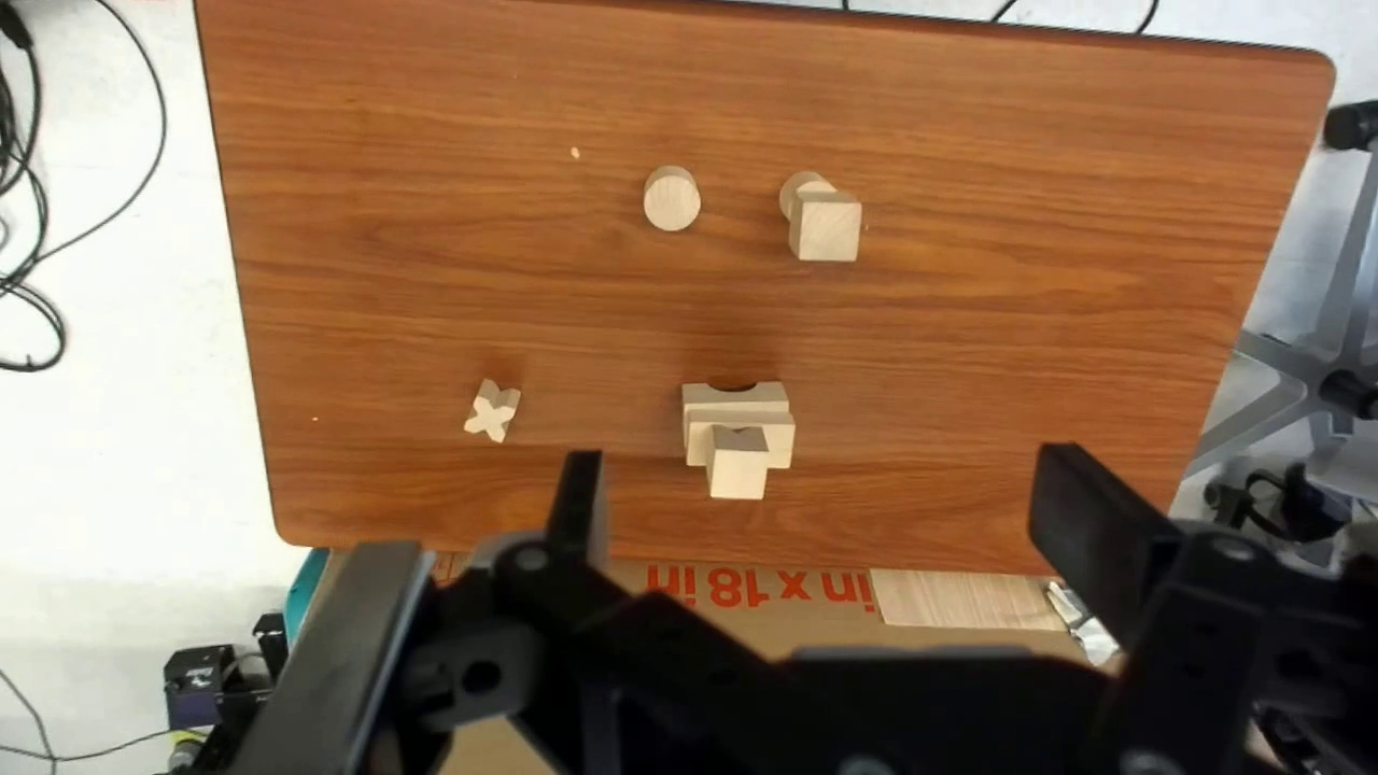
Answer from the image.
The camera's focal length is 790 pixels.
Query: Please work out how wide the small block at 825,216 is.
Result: About 0.034 m
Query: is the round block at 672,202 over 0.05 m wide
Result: No
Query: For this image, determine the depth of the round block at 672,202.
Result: About 0.410 m
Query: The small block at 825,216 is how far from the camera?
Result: About 0.384 m
